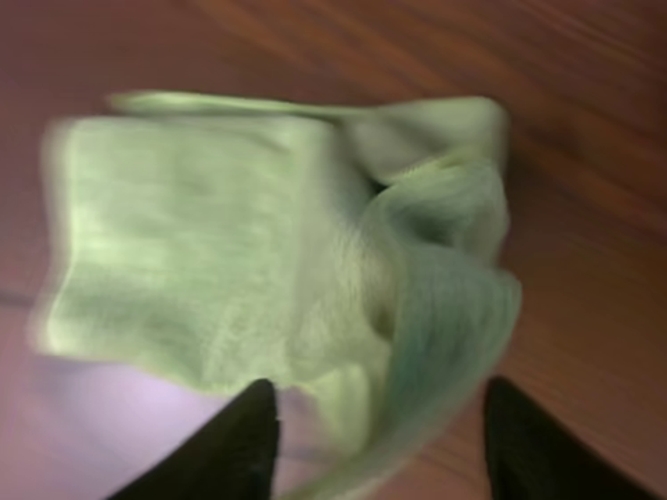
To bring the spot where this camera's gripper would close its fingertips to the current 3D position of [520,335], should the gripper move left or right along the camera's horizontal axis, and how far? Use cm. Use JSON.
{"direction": "right", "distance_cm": 9.5}

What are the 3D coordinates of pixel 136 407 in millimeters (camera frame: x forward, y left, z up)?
(266, 111, -90)

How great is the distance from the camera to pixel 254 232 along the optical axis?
9.70 inches

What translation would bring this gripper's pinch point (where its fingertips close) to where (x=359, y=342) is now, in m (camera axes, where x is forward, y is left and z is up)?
(0.138, -0.005, -0.013)

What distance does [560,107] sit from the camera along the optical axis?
23.4cm

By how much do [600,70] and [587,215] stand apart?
0.08 m

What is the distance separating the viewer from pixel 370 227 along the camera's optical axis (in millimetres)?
224

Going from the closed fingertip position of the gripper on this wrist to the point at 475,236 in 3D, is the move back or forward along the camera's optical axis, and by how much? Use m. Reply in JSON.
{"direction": "forward", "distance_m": 0.135}

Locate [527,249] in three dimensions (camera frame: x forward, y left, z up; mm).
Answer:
(238, -107, 0)

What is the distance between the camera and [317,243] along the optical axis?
9.32 inches

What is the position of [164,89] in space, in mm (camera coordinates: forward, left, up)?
(259, 93, 89)

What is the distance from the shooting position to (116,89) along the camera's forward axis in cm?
26.2

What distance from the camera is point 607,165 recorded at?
0.23m

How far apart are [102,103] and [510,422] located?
272 millimetres

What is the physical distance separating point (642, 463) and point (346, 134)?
24.5cm

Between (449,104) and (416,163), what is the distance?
3.9 centimetres

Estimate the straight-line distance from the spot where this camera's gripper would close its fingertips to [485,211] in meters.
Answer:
0.15

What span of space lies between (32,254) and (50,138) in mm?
67

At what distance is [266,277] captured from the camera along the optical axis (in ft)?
0.81

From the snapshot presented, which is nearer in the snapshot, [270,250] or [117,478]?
[270,250]

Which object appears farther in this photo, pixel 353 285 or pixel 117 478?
pixel 117 478

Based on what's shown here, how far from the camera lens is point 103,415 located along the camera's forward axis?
270mm

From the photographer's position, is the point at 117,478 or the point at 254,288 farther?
the point at 117,478

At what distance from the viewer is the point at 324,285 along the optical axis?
0.23 meters

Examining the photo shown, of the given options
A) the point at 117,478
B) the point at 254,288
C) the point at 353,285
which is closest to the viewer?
the point at 353,285

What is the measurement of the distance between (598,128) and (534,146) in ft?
0.12

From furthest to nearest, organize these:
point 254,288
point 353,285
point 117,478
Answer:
point 117,478
point 254,288
point 353,285
